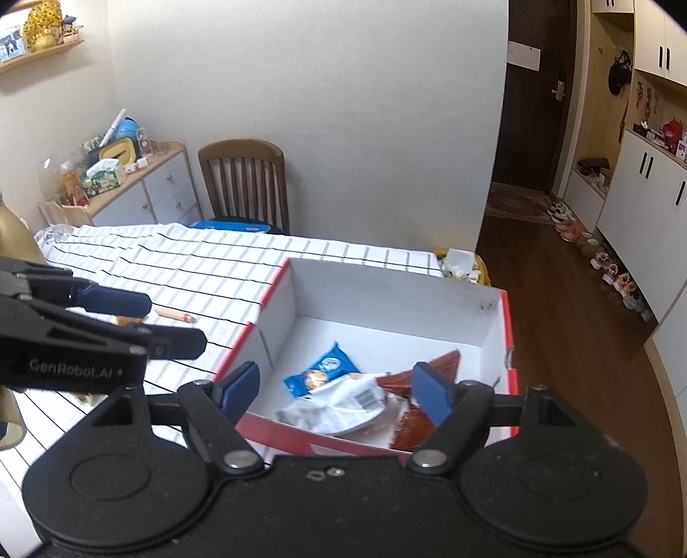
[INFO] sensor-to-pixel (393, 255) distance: 23 in
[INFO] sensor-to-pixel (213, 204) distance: 54 in
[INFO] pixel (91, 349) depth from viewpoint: 4 in
